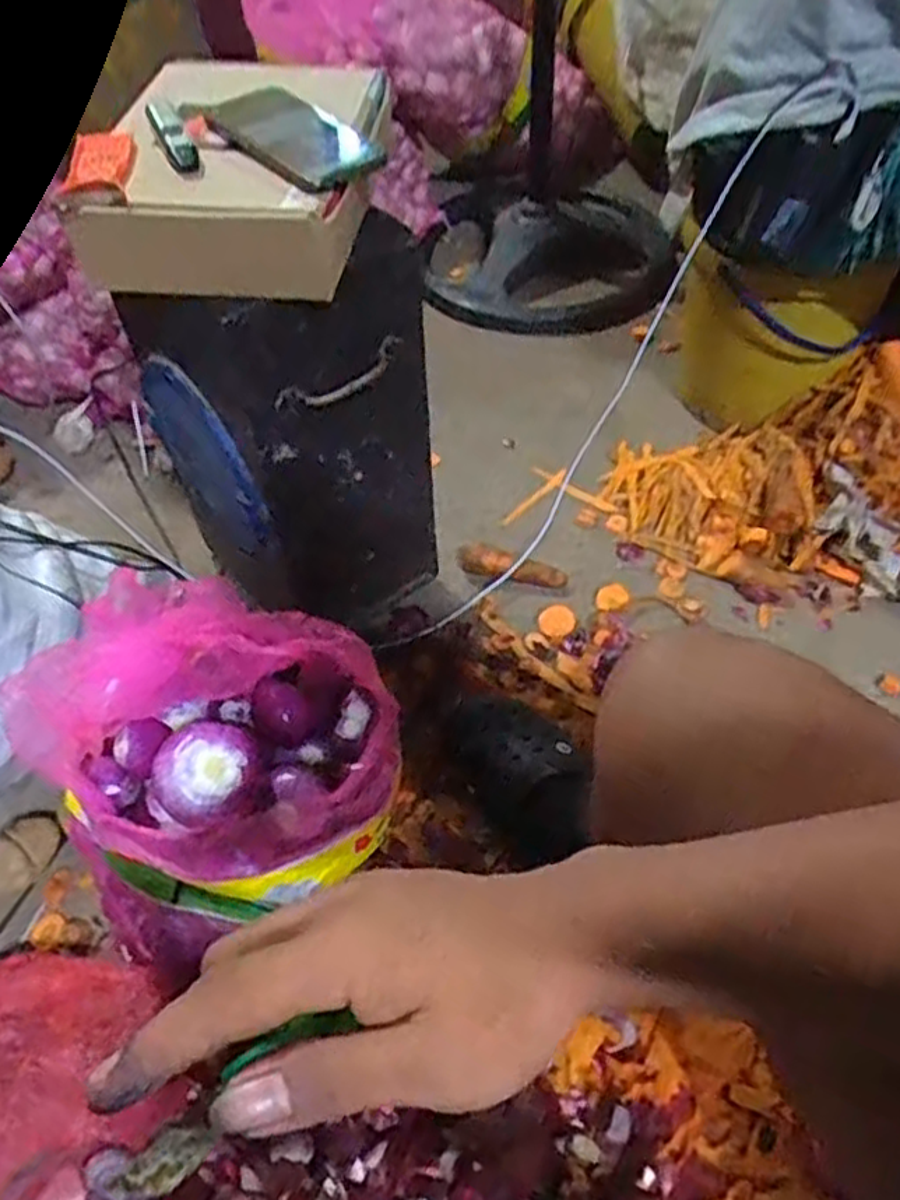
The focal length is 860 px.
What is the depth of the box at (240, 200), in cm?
72.7
